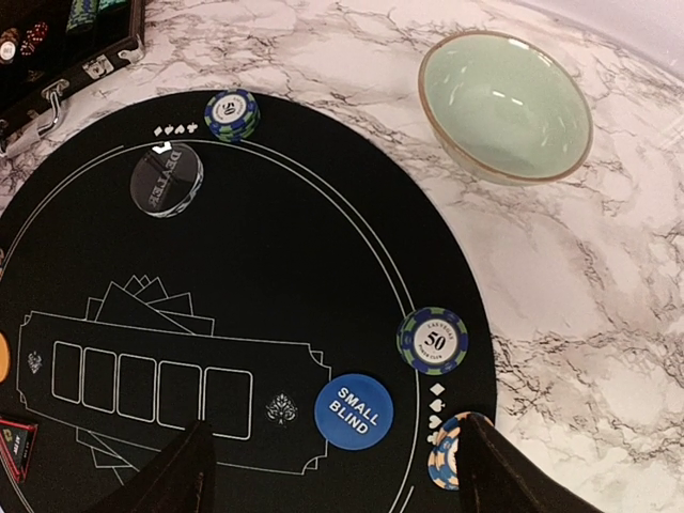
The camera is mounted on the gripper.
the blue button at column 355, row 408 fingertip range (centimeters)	12.7
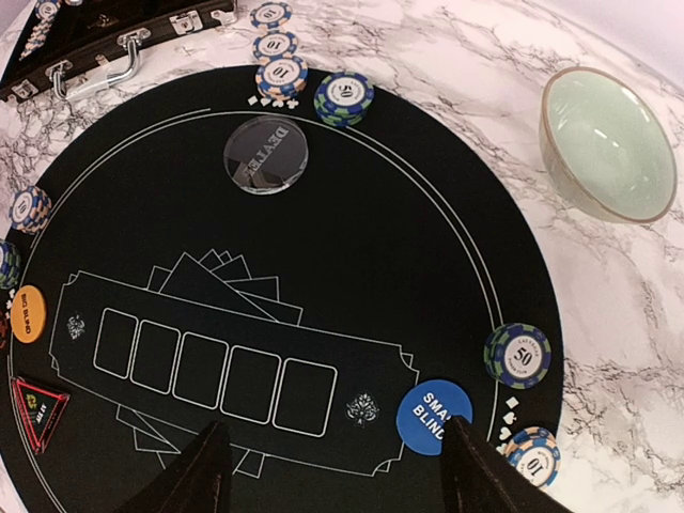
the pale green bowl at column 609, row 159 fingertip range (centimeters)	27.3
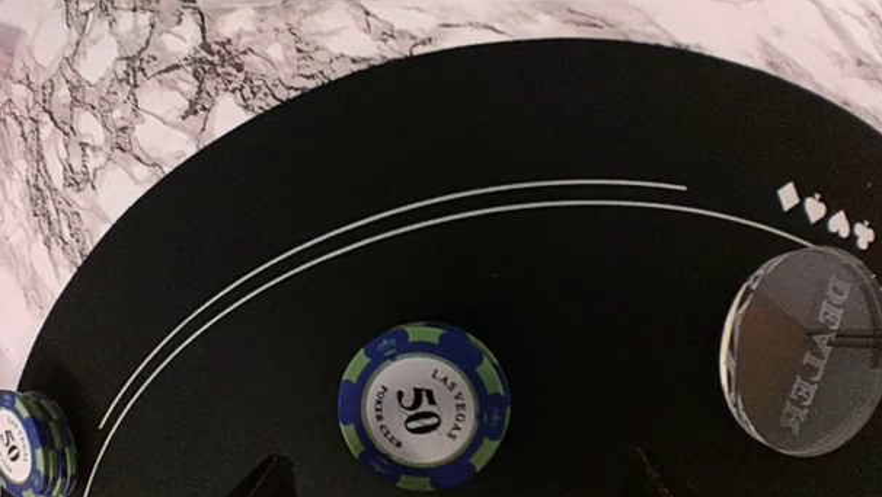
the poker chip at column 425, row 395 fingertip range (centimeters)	2.4
